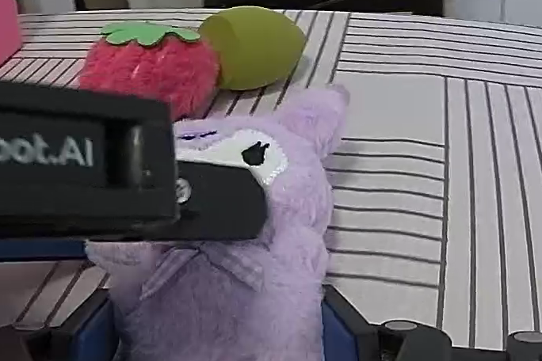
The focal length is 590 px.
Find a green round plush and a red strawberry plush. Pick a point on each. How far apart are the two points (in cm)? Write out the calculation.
Green round plush: pixel (257, 43), depth ≈ 25.7 cm
Red strawberry plush: pixel (138, 58), depth ≈ 24.7 cm
Difference across the image ≈ 5.2 cm
Depth difference = 25.7 − 24.7 = 1.0 cm
Straight-line distance = √(difference across the image² + depth difference²) = √(5.2² + 1.0²) = 5.3 cm
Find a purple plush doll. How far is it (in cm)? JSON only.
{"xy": [212, 319], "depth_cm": 14.1}
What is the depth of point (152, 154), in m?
0.09
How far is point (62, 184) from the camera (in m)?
0.08
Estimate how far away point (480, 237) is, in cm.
18.3
